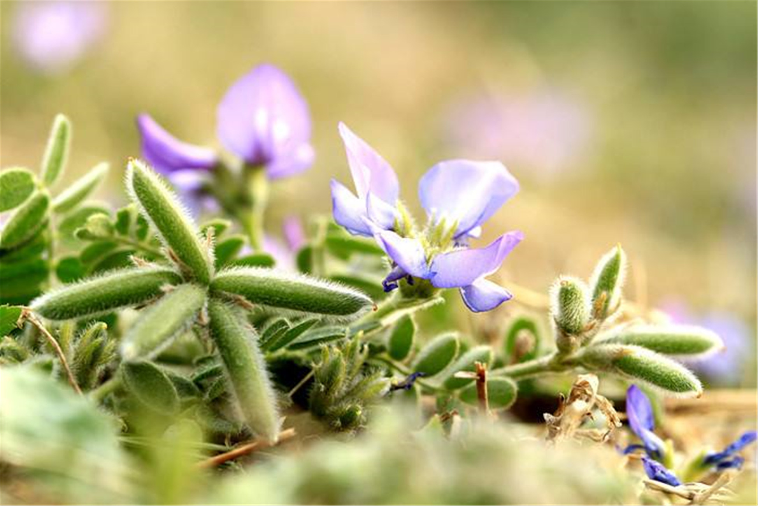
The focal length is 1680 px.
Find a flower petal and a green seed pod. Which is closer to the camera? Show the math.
Flower petal: pixel (264, 117), depth ≈ 24.1 cm
Green seed pod: pixel (291, 291), depth ≈ 17.5 cm
Compare the depths: 17.5 < 24.1
Answer: green seed pod
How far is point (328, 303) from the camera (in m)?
0.175
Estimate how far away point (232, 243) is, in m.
0.212
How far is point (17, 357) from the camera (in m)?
0.183
